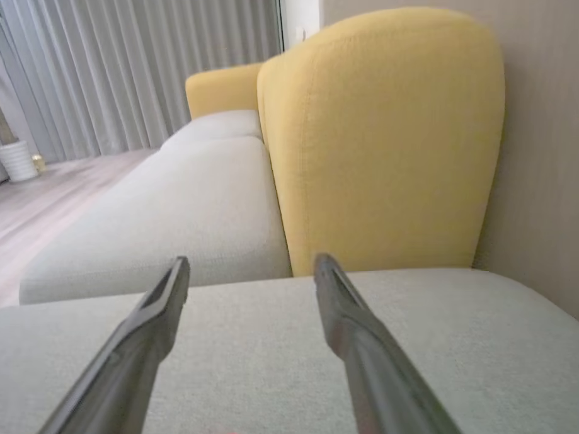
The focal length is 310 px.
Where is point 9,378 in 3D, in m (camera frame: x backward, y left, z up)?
(-0.269, 0.290, -0.168)

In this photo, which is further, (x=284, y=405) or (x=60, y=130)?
(x=60, y=130)

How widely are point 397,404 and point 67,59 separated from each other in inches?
167.02

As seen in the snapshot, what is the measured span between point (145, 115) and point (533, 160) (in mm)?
3714

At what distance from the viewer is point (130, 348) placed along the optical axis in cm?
6.9

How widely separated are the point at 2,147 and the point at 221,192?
3.233 m

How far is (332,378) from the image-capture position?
0.268 meters

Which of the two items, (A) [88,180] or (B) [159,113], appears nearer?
(A) [88,180]

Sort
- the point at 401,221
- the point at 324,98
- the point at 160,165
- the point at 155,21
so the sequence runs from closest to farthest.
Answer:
the point at 324,98, the point at 401,221, the point at 160,165, the point at 155,21

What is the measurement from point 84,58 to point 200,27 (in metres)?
1.283

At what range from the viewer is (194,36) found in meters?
3.210

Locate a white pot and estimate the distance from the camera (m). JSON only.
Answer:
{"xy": [15, 160], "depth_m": 2.720}

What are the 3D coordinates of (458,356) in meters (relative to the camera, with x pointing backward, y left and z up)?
(-0.292, -0.153, -0.128)

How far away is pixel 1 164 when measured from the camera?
275.7cm

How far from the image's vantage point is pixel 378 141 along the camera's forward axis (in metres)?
0.444

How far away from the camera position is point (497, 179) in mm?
511

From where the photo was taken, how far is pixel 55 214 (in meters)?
1.830

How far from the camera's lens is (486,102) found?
1.457 feet
